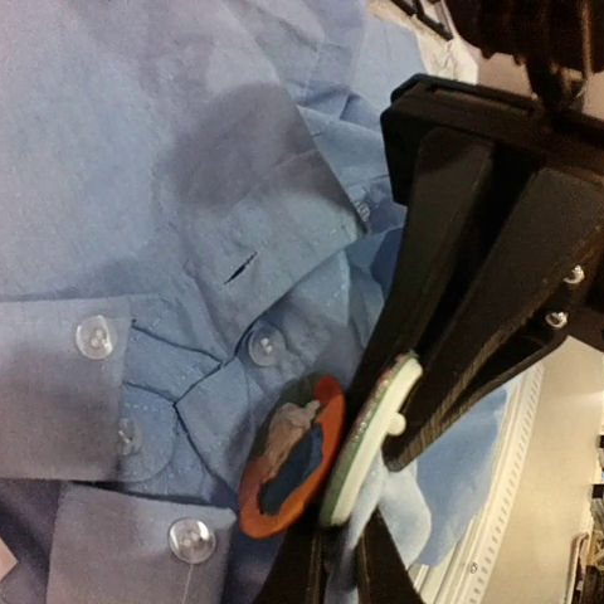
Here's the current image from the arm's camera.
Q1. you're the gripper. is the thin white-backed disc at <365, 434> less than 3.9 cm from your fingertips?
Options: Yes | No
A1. Yes

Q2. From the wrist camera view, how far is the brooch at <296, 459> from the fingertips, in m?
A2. 0.019 m

